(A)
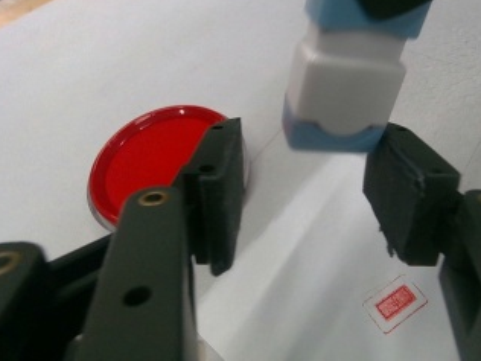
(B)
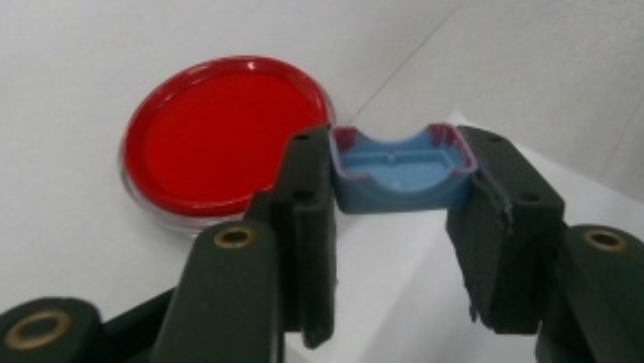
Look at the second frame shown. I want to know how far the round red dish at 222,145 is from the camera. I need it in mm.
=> 174
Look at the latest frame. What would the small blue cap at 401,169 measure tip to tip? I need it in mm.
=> 23
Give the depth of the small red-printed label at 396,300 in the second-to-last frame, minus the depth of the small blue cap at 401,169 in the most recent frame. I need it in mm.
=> 48
